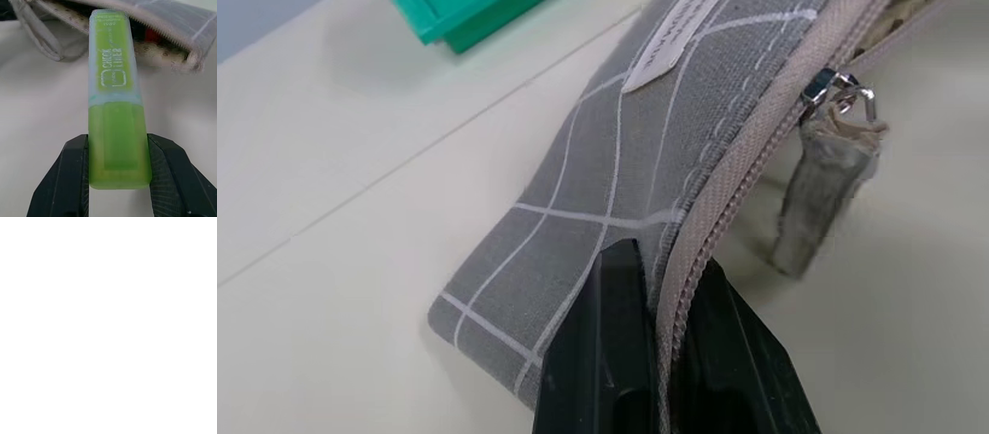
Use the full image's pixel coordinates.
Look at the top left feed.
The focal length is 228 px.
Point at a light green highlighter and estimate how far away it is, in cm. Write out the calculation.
Location: (115, 92)
Edges: (88, 99), (141, 98)
Size in pixels = √((141 − 88)² + (99 − 98)²) = 53 px
Physical size ≈ 2.4 cm
Depth = focal length × physical size / size in pixels = 228 × 2.4 / 53 = 10.3 cm
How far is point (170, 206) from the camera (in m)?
0.066
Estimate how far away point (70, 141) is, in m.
0.086
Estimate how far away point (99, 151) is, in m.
0.087
